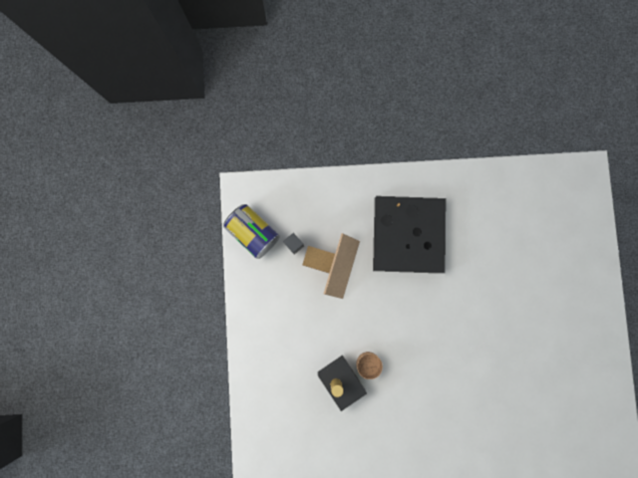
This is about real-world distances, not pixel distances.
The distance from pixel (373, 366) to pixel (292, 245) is 334 millimeters.
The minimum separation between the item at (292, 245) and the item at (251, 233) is 16 millimeters.
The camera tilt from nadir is 5°.
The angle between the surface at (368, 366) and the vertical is 90°.
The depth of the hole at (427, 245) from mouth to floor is 22 millimeters.
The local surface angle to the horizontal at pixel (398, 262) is 0°.
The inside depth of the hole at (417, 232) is 11 millimeters.
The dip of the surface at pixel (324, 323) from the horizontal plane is 0°.
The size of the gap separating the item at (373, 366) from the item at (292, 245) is 272 millimeters.
